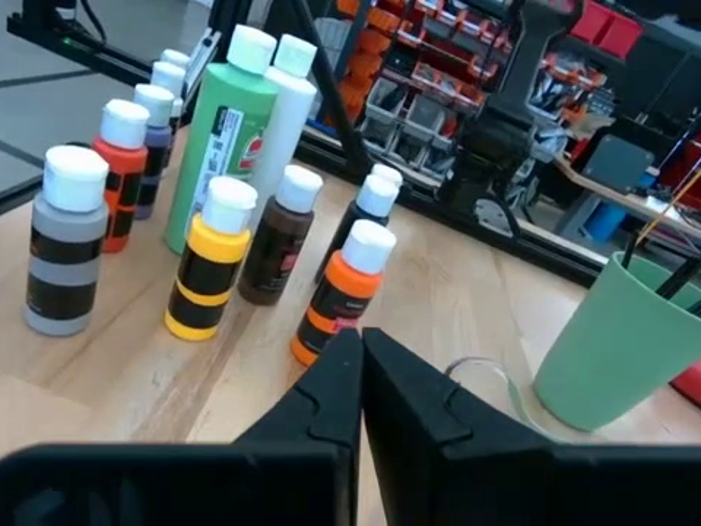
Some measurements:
In camera coordinates, the point at x=342, y=22 has a depth of 235 cm.
The range from the camera to the point at x=281, y=70 is 34 cm.
The 3D distance between the point at x=449, y=240 and the point at x=69, y=418 comes to 47 cm.
Between the point at x=69, y=418 and the point at x=208, y=126, the more distant from the lens is the point at x=208, y=126.
In camera coordinates, the point at x=317, y=339 has a depth of 30 cm.
In this image, the point at x=449, y=240 is behind the point at x=700, y=387 by roughly 11 cm.
